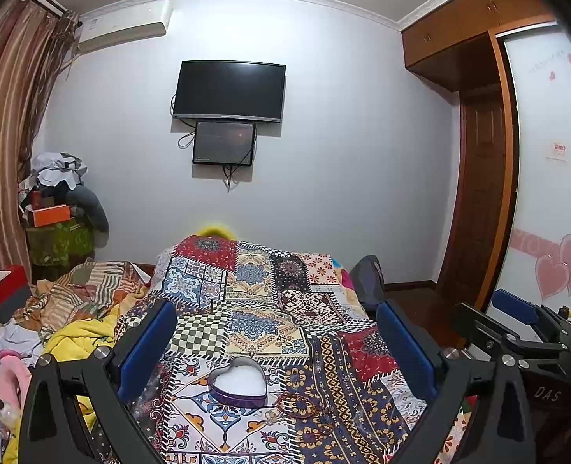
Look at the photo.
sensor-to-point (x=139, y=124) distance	1.4 metres
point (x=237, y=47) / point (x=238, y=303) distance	1.7 metres
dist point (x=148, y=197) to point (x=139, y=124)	0.5 metres
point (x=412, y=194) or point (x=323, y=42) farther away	Point (x=412, y=194)
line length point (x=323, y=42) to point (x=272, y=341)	2.0 metres
